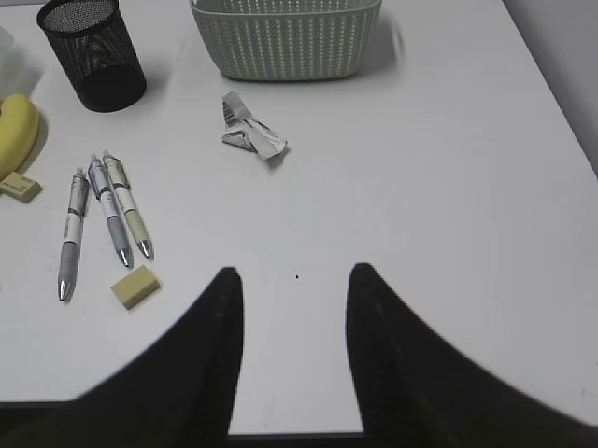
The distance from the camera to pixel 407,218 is 38.5 centimeters.
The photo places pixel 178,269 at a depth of 36.8 centimeters.
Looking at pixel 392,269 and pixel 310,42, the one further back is pixel 310,42.
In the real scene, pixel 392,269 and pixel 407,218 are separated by 5.1 centimeters, point to point.
